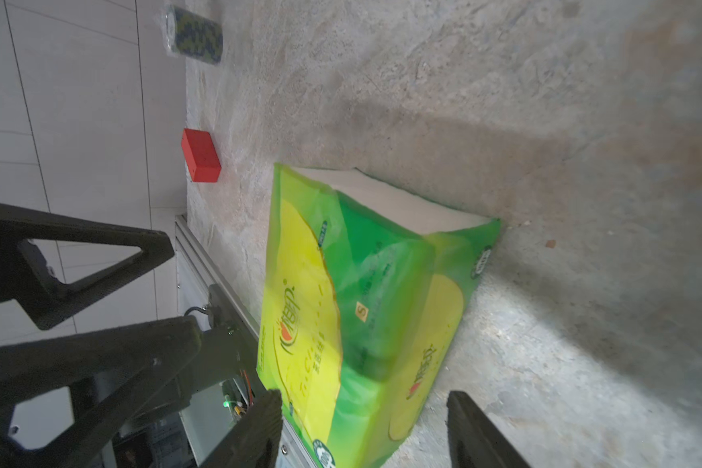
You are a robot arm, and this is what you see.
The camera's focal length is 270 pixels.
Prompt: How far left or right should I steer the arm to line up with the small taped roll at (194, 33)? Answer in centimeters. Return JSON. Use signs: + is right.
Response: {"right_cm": -18.6}

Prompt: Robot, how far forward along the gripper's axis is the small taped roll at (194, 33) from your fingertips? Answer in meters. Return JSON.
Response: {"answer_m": 0.296}

